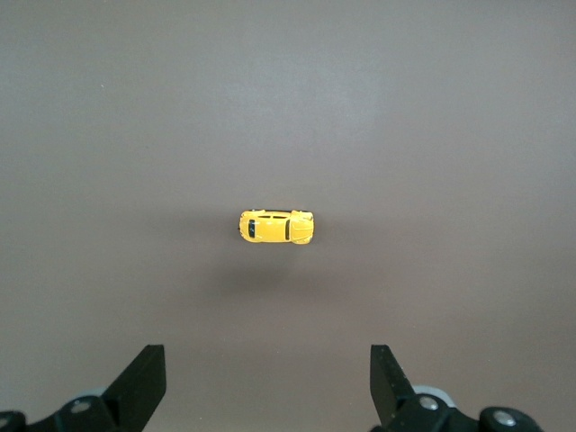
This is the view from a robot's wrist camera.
Q: So how far away from us is the point at <263, 363> in this picture? No need to be exact. Answer in a sentence.
A: The z-distance from the camera to the point at <263, 363> is 557 mm.
Q: Estimate depth: the point at <554, 17>. No need to be exact. Answer in a sentence.
A: The point at <554, 17> appears at a camera distance of 448 mm.
Q: Work out how far the point at <149, 168> is from the camera's viewpoint. No need to be exact. Answer in a sentence.
A: The estimated depth of the point at <149, 168> from the camera is 492 mm.
Q: The point at <66, 111> is how far from the camera? No need to be exact. Answer in a sentence.
A: Seen from the camera, the point at <66, 111> lies at a depth of 474 mm.
Q: What's the range from the camera to the point at <301, 161>? No need to be exact. Answer in a sentence.
A: In this image, the depth of the point at <301, 161> is roughly 490 mm.
Q: the depth at the point at <285, 288>? No need to be exact. Answer in a sentence.
A: From the viewpoint of this photo, the point at <285, 288> is 532 mm away.
Q: From where this photo was taken, how far away is the point at <528, 125>? No need to be exact. Answer in a sentence.
A: The camera depth at the point at <528, 125> is 479 mm.
Q: Tell me the distance between the point at <301, 161> and the point at <149, 168>. No need to be exact. Answer in a sentence.
A: Taking depth into account, the point at <301, 161> and the point at <149, 168> are 215 mm apart.
